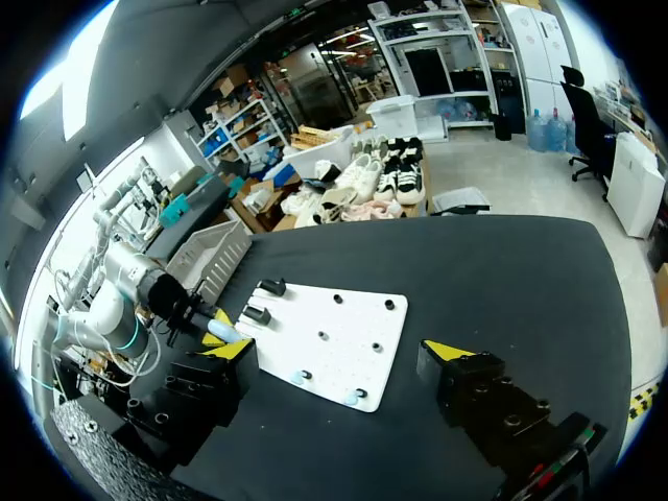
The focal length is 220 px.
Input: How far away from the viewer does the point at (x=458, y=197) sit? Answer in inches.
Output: 55.6 inches.
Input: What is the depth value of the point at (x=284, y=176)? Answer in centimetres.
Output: 211.8 centimetres.
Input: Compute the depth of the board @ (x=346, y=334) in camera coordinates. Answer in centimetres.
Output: 28.5 centimetres.
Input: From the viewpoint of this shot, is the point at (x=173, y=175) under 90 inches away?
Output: No.
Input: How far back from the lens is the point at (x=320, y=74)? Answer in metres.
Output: 3.230 metres.
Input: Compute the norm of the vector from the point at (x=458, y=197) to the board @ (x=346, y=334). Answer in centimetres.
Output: 154.0 centimetres.
